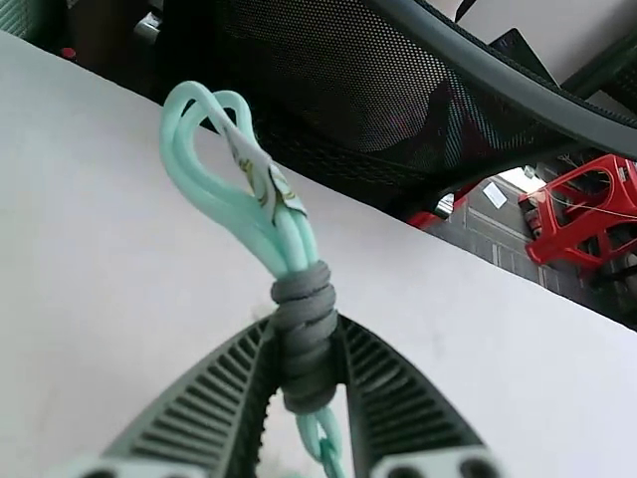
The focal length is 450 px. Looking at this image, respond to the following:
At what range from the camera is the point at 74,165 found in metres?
0.359

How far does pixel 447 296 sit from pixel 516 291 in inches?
3.75

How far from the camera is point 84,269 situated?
1.066 feet

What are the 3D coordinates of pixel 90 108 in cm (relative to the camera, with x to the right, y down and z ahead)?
(-19.8, -11.5, 39.0)

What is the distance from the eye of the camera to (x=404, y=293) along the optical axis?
0.428 meters

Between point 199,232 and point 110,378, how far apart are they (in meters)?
0.129

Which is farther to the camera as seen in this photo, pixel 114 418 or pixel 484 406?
pixel 484 406

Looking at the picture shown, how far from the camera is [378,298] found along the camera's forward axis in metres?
0.414

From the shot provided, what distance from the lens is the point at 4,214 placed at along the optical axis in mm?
321

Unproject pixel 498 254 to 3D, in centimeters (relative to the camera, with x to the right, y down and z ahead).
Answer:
(71.3, 5.1, 180.6)

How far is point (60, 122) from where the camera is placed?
372mm

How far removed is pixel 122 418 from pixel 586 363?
1.485ft

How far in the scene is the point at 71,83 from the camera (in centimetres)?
39.4

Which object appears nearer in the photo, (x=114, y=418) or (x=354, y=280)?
(x=114, y=418)

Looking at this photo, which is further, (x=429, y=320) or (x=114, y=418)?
(x=429, y=320)

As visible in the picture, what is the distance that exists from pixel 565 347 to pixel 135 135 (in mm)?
476

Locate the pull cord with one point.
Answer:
[244, 189]

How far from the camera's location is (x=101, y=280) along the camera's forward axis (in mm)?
326
